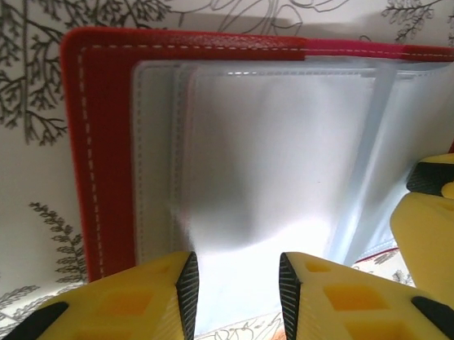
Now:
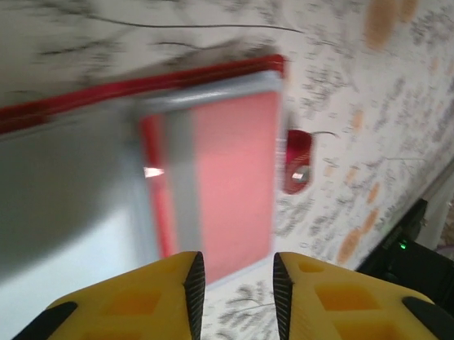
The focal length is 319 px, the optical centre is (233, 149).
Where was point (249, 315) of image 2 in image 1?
hidden
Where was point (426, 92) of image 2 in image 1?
out of view
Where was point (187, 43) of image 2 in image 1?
out of view
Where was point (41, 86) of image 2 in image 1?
[378, 35]
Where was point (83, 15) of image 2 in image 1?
out of view
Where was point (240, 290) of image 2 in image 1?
[396, 273]
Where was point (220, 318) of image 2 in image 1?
hidden
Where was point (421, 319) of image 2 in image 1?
on the gripper
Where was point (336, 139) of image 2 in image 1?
out of view
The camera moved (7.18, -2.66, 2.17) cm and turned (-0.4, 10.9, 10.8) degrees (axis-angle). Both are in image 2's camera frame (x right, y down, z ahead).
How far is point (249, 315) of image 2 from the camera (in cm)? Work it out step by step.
In image 1: hidden, so can't triangulate
Depth ~ 21.1 cm
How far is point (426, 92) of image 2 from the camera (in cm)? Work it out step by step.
In image 1: out of view, so can't triangulate
Depth ~ 31.0 cm
